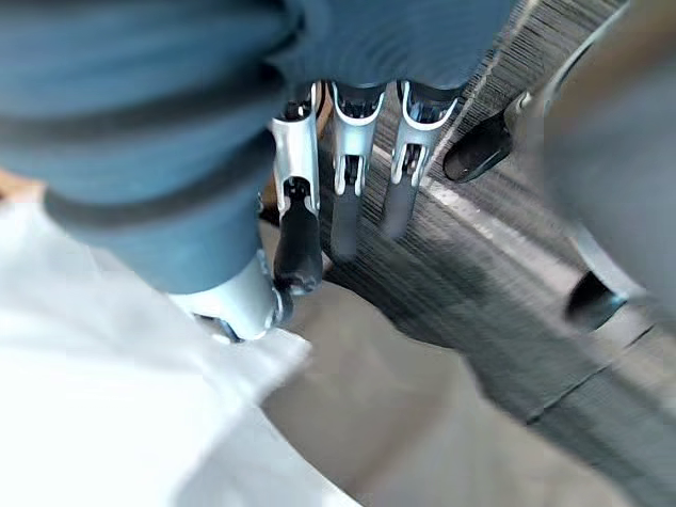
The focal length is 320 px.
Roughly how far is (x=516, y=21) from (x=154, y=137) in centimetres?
68.4

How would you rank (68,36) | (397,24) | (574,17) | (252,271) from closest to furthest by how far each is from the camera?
(68,36) < (397,24) < (252,271) < (574,17)

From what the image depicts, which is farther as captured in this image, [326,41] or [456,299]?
[456,299]

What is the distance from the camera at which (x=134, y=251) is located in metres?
0.064

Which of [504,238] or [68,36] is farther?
[504,238]

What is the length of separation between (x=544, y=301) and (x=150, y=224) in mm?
714

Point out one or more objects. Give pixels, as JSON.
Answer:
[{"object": "beige bed skirt", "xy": [446, 426]}]

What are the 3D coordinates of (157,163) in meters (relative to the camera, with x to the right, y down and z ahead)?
(-0.029, -0.014, 0.052)

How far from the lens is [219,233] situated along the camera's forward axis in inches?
2.63

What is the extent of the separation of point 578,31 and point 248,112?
67.8 centimetres

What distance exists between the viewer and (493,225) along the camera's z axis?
24.79 inches

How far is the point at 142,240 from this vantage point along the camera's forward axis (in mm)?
61

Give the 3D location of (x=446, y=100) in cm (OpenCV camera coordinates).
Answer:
(3.2, -4.5, 9.7)

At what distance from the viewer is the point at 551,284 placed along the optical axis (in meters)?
0.616

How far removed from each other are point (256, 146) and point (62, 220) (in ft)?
0.124

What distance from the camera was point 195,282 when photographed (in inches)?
3.05

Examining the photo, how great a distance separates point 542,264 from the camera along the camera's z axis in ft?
2.023

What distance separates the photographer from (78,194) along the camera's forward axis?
0.055 meters
